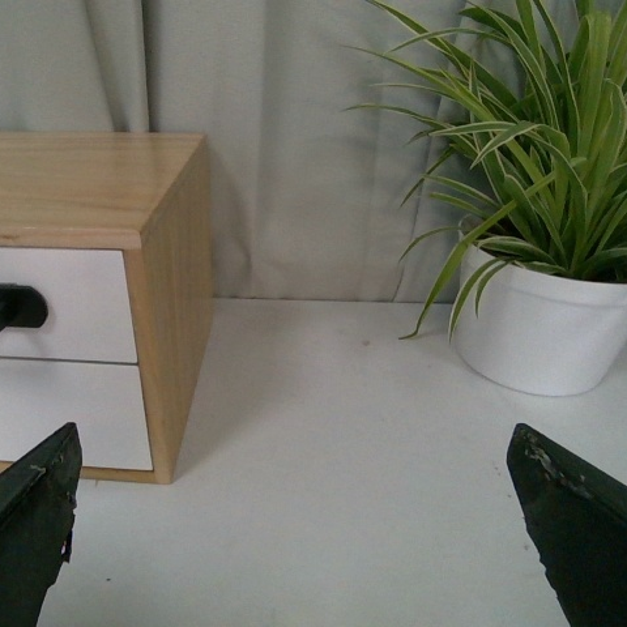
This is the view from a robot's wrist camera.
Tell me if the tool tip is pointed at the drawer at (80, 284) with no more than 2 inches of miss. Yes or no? No.
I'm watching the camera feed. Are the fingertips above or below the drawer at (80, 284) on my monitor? In the photo, the fingertips are below the drawer at (80, 284).
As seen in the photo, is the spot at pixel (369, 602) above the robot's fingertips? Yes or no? No.
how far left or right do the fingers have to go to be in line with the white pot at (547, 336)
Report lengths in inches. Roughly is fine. Lining my fingers up with the white pot at (547, 336) takes a sideways move of 10 inches to the right.
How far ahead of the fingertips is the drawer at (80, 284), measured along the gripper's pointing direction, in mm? Moving straight along its axis, the tool tip reaches the level of the drawer at (80, 284) after 197 millimetres.
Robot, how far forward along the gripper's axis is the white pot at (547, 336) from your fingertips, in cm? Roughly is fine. Moving straight along its axis, the tool tip reaches the level of the white pot at (547, 336) after 30 centimetres.
